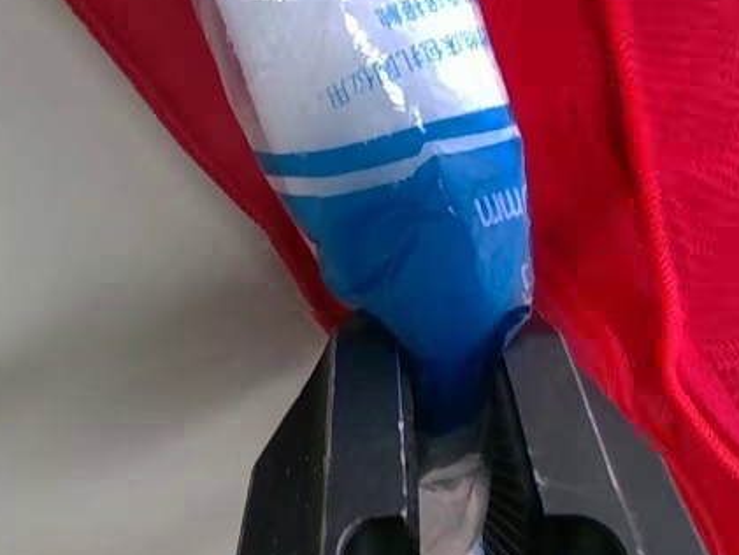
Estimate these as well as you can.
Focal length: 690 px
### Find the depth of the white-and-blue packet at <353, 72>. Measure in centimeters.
Depth: 6.9 cm.

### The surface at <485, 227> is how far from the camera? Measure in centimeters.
The depth is 7.2 cm.

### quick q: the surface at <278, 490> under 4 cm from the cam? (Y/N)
N

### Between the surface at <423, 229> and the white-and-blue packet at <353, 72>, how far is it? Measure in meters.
Approximately 0.017 m.

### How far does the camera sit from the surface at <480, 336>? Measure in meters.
Around 0.075 m.

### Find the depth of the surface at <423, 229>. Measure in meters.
About 0.071 m.

